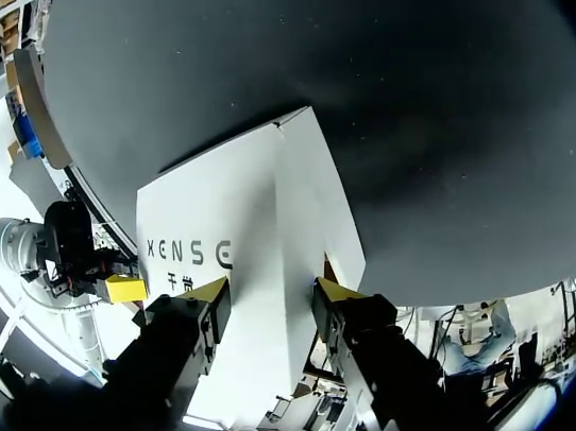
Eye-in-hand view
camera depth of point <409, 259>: 165 millimeters.
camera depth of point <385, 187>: 134 millimeters.
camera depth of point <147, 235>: 178 millimeters.
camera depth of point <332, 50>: 91 millimeters.
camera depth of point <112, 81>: 161 millimeters.
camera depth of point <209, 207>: 120 millimeters.
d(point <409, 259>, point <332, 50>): 162 millimeters.
